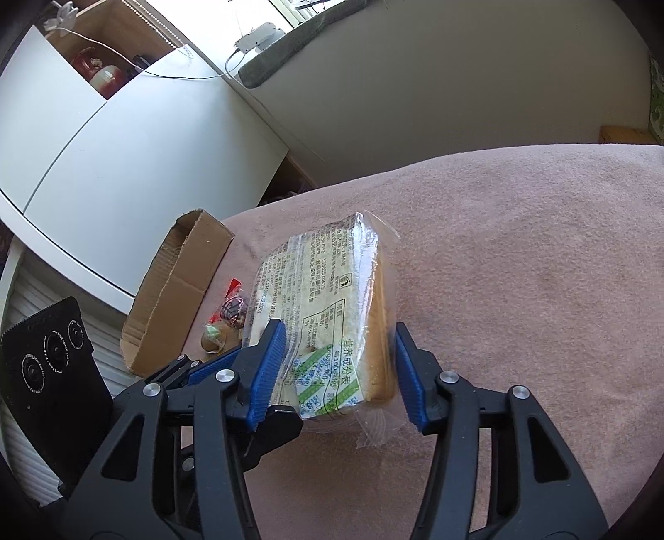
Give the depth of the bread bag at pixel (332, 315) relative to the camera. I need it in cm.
Around 10.9 cm.
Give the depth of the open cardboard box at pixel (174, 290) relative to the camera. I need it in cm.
Around 28.5 cm.
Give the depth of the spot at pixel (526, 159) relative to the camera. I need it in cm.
Around 15.0 cm.
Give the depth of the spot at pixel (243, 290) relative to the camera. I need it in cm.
Around 27.1 cm.
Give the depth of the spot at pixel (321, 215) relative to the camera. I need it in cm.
Around 26.4 cm.
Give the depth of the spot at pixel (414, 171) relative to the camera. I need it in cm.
Around 21.8 cm.
